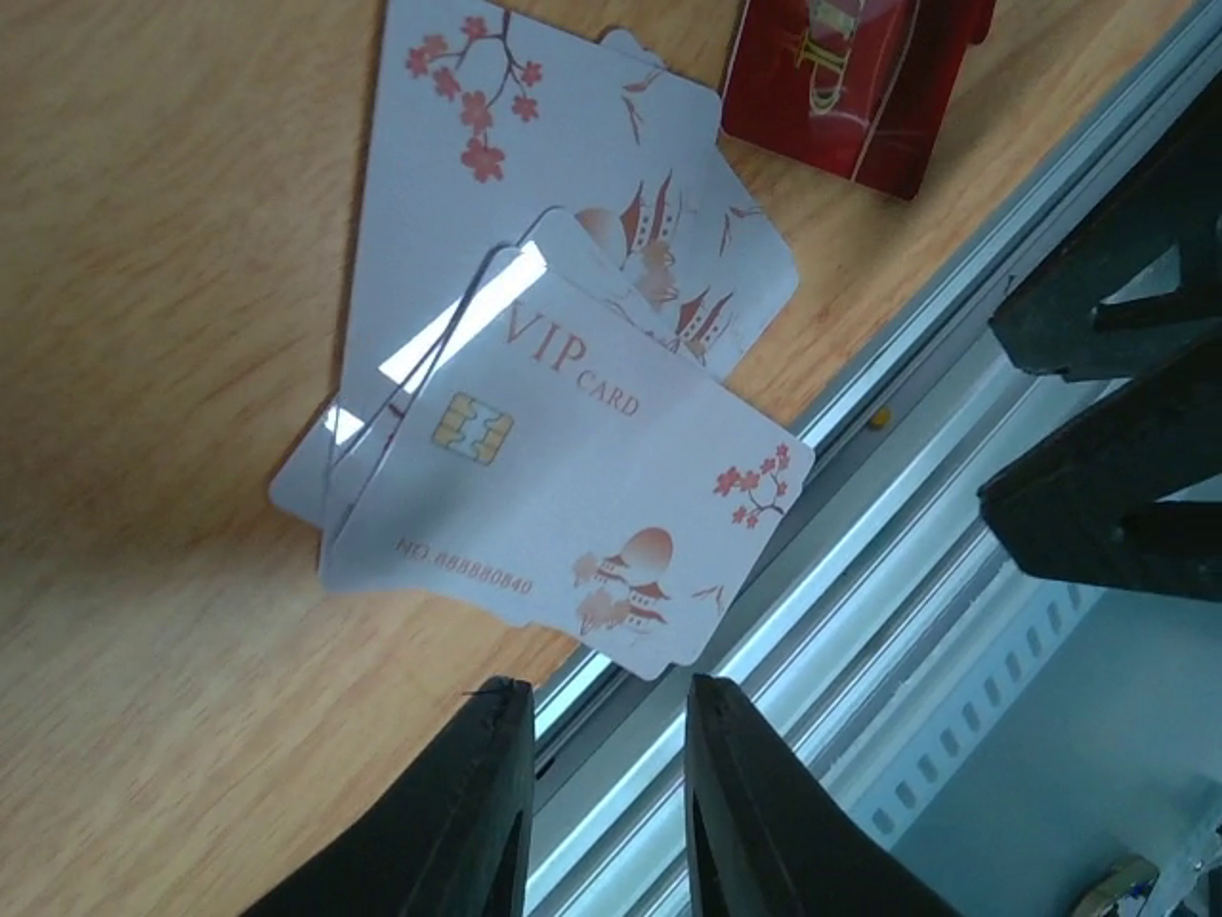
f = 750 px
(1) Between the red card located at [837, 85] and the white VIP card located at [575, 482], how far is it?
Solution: Approximately 8.4 cm
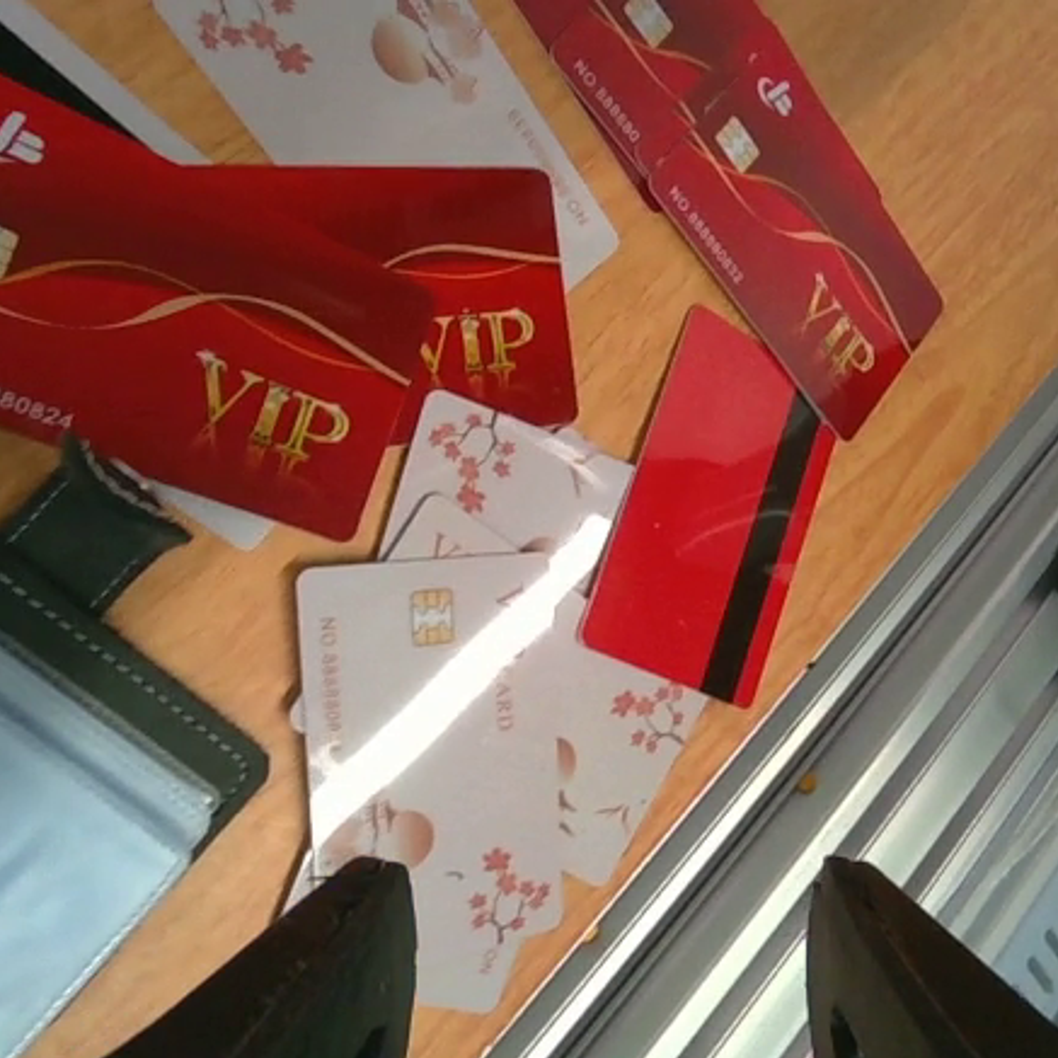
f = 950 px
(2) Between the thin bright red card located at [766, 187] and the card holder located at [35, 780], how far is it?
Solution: Approximately 19.7 cm
